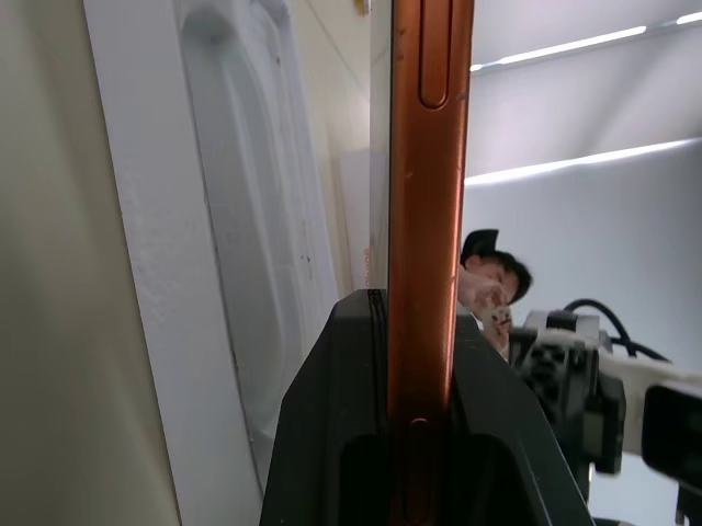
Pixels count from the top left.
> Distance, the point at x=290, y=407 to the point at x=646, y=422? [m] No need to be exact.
0.19
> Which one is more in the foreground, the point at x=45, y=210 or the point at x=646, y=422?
point at x=45, y=210
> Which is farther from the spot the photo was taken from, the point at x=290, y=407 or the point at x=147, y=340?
point at x=147, y=340
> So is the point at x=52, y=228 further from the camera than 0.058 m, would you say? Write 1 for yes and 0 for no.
1
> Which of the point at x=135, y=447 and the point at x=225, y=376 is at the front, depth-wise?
point at x=135, y=447
